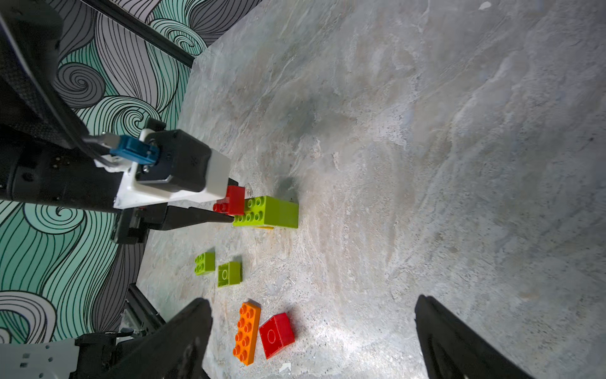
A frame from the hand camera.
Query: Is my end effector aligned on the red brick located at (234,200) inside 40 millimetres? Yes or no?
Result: no
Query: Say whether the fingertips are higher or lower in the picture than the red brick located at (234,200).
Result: lower
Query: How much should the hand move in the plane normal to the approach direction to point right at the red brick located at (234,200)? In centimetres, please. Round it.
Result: 9 centimetres to the left; 4 centimetres down
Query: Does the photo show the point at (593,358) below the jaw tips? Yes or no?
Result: yes
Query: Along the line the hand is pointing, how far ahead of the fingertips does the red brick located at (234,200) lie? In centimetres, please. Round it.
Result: 16 centimetres
